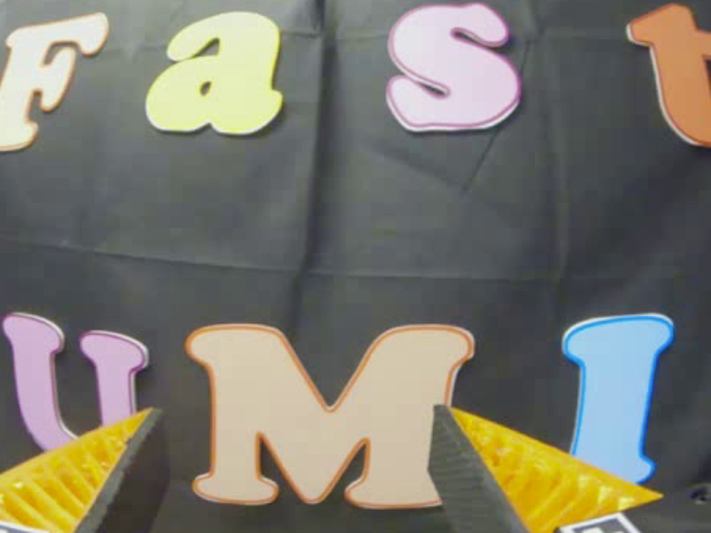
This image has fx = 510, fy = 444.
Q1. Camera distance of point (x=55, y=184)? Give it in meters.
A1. 0.72 metres.

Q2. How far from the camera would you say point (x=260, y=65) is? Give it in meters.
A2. 0.72 metres.

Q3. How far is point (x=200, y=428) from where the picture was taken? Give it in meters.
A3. 0.66 metres.

